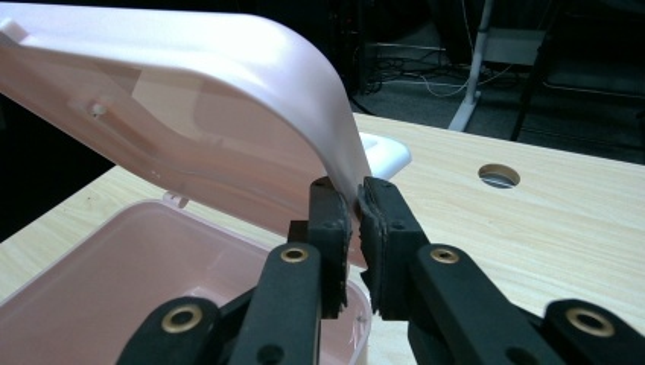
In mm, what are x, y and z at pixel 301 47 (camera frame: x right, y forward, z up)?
(-5, 87, 35)

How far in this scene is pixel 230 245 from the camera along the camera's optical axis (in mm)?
247

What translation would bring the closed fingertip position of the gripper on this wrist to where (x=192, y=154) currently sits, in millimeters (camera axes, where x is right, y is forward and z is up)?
(-92, 101, 24)

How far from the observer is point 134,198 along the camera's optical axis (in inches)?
18.55

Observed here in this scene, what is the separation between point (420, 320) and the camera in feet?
0.236

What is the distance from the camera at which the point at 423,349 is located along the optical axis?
0.226 feet

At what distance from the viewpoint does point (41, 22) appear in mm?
111

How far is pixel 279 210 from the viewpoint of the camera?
201mm

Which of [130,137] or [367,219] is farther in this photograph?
[130,137]

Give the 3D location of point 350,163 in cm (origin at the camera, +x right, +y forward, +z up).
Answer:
(0.9, 10.2, 0.6)

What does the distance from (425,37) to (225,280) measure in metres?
2.167

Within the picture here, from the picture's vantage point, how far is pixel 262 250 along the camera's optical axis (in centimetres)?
22.4

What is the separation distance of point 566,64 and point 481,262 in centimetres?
103.8

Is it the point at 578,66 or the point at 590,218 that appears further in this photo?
the point at 578,66

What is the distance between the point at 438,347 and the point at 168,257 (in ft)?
0.931

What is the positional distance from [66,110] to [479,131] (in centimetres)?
162.4

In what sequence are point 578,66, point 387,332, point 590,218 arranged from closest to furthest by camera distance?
point 387,332 < point 590,218 < point 578,66

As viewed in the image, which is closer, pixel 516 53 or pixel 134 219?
pixel 134 219

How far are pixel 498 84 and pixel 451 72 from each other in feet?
0.932

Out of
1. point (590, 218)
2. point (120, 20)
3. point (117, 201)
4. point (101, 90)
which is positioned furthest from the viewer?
point (117, 201)

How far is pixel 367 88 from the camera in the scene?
194.0 cm

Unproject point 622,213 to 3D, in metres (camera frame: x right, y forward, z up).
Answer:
(0.333, 0.364, -0.035)

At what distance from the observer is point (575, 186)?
1.316ft

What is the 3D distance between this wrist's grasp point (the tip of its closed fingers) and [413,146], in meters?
0.407

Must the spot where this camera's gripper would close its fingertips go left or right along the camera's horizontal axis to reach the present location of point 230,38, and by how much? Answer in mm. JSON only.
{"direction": "left", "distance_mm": 32}

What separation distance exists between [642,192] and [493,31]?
4.289 ft

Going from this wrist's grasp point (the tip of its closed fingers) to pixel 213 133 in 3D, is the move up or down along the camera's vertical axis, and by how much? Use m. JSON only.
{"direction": "up", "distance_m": 0.034}
